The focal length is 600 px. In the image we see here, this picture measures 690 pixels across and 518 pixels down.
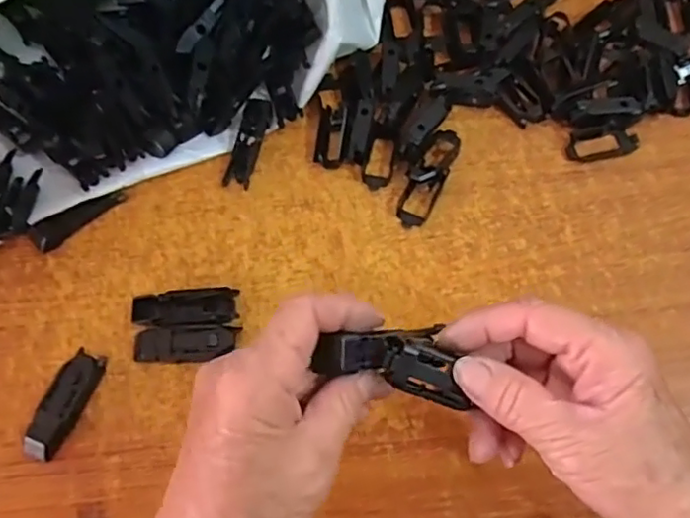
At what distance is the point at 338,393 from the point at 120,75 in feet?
0.983

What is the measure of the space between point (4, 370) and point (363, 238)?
0.810 feet

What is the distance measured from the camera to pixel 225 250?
41.4 cm

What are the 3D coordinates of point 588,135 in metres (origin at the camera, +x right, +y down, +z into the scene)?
(0.179, -0.090, 0.442)

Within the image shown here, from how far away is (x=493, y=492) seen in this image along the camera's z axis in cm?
35.2

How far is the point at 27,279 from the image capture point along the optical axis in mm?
406

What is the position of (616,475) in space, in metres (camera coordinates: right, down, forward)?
(0.102, 0.082, 0.226)

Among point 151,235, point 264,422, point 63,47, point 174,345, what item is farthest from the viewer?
point 63,47

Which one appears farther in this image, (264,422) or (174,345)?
(174,345)

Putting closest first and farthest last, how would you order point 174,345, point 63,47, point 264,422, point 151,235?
point 264,422 → point 174,345 → point 151,235 → point 63,47

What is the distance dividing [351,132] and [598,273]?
19.2 cm

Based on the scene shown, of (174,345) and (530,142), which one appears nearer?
(174,345)

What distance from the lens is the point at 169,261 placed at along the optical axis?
0.411 meters

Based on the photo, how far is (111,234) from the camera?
0.419 m

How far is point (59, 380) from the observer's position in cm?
37.0

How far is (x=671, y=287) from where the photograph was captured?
39.5 centimetres

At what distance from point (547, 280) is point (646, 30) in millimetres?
214

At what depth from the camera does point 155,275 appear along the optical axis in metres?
0.407

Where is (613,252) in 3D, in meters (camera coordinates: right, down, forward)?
(0.181, -0.004, 0.405)

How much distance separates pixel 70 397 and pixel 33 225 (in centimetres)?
12.2

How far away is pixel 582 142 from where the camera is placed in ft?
1.443

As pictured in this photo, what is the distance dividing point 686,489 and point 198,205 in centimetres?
33.2

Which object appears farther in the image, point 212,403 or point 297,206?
point 297,206
